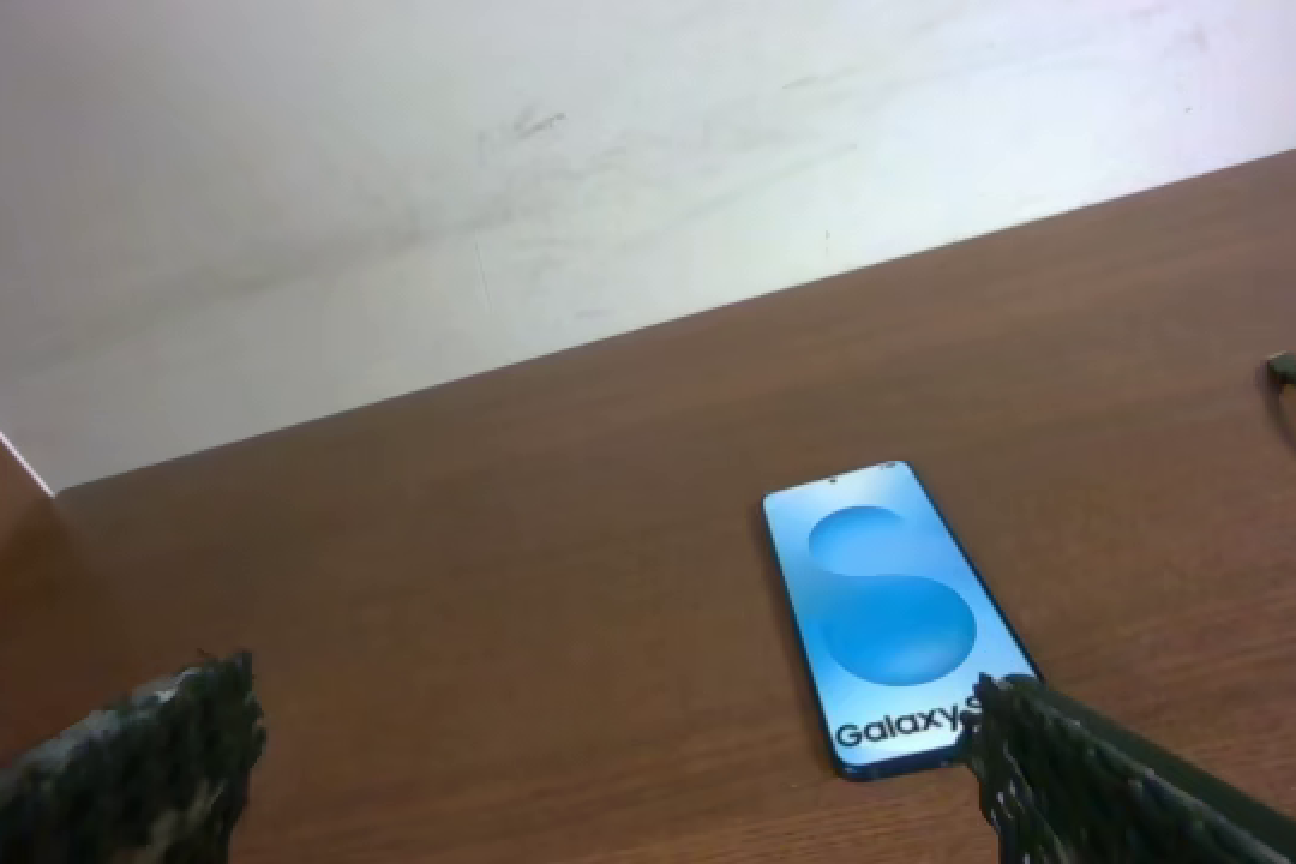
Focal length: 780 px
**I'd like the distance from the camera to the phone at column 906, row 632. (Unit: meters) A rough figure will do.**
0.29

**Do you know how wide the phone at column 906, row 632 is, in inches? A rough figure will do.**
3

